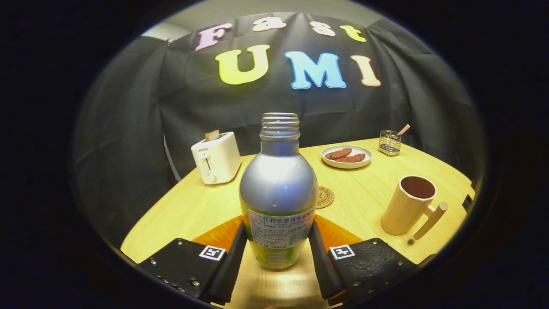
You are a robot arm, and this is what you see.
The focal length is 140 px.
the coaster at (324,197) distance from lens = 0.31 m
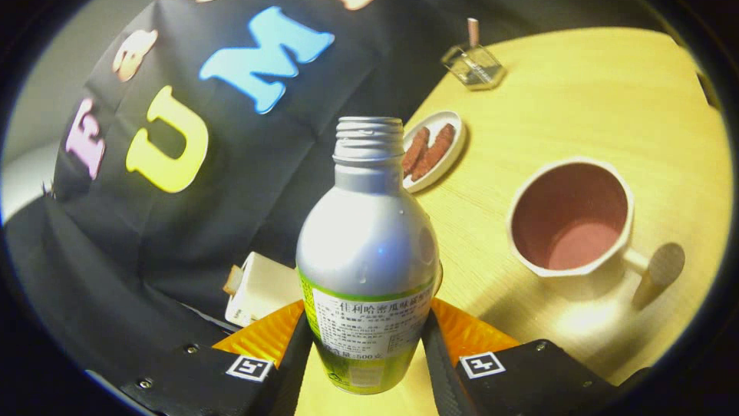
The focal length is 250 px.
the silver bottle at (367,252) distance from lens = 0.09 m
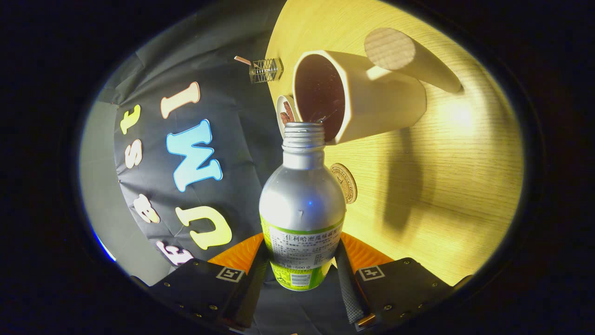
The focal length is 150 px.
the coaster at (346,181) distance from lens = 0.35 m
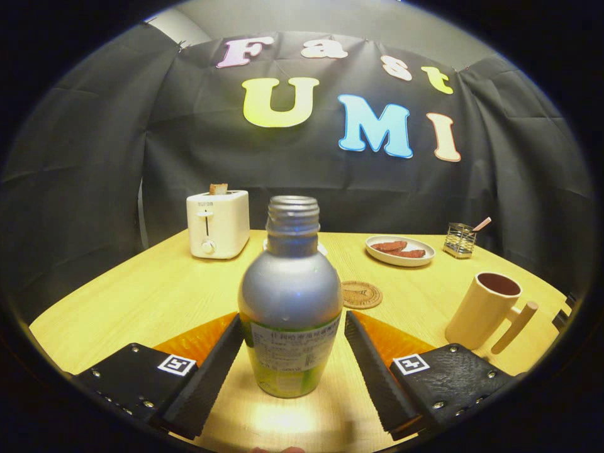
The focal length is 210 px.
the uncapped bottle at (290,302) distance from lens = 0.09 m
